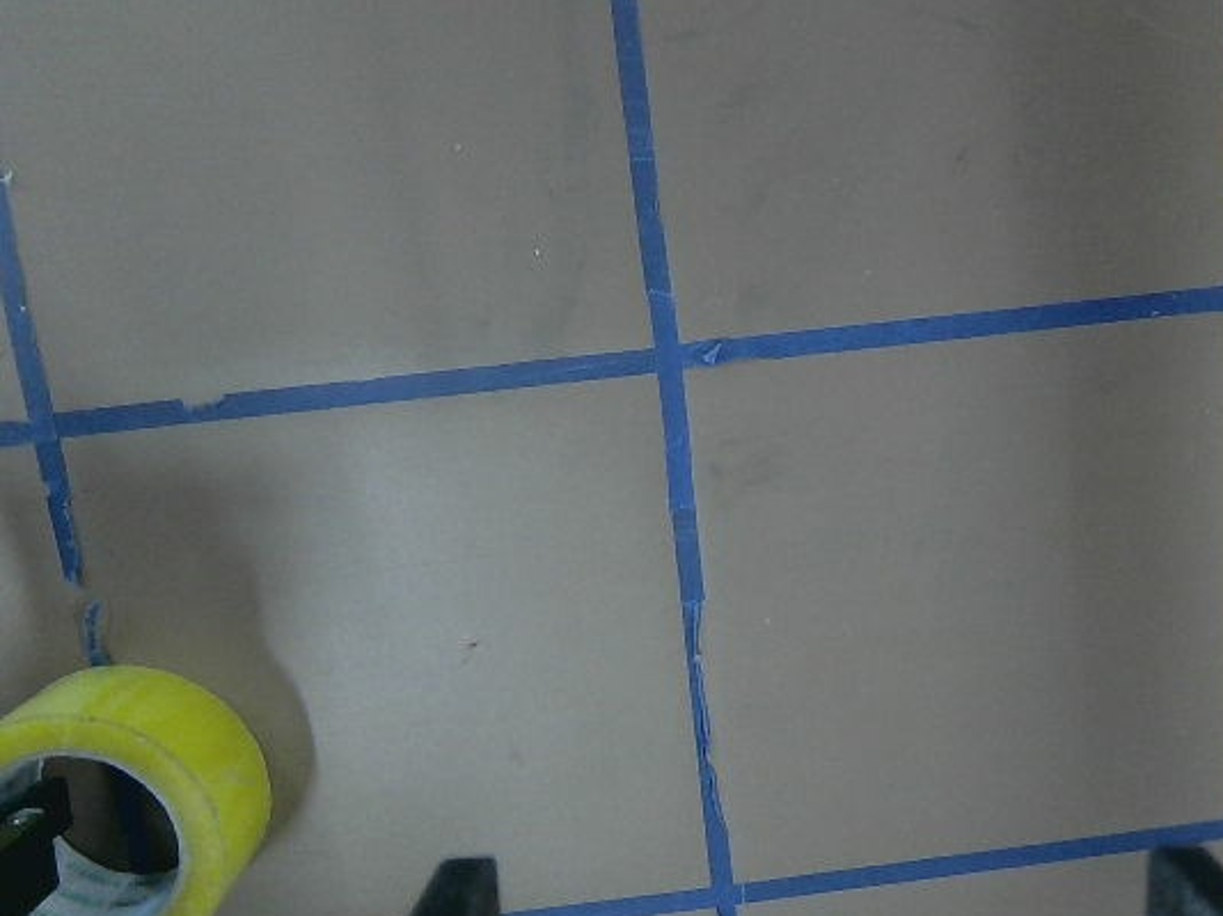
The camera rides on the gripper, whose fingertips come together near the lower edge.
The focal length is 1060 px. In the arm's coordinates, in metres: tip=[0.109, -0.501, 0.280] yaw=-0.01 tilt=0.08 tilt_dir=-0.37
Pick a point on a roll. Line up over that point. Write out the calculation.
Roll: at (140, 720)
Spot straight below the gripper: (722, 543)
Offset right in the picture ≈ -0.220 m
Offset up in the picture ≈ -0.053 m
Picture right, in the arm's axes = (cos(yaw), sin(yaw)) = (cos(-0.01), sin(-0.01)) = (1.000, -0.010)
Picture up, in the arm's axes = (-sin(yaw), cos(yaw)) = (0.010, 1.000)
Move = offset right × picture right + offset up × picture up = -0.220 × (1.000, -0.010) + (-0.053) × (0.010, 1.000) = (-0.221, -0.051) m
Target = tip + move = (0.109, -0.501) + (-0.221, -0.051) = (-0.112, -0.552) m
Distance to move = √((-0.221)² + (-0.051)²) = 0.227 m
Lined up already (within 0.02 m)? 0.227 ≥ 0.02, so no
